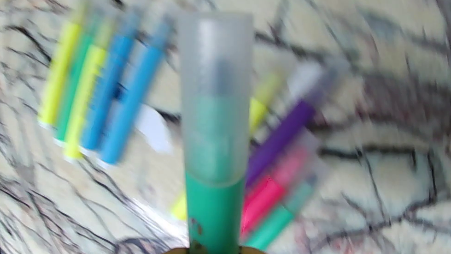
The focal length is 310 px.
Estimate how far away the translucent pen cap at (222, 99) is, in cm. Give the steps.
Physical size ≈ 1.4 cm
Endpoints: (181, 99), (249, 99)
Apparent size = 249 - 181 = 68 px
Depth = focal length × physical size / apparent size = 310 × 1.4 / 68 = 6.4 cm
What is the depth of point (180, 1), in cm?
23.0
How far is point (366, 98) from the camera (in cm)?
17.5
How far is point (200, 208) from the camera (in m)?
0.07
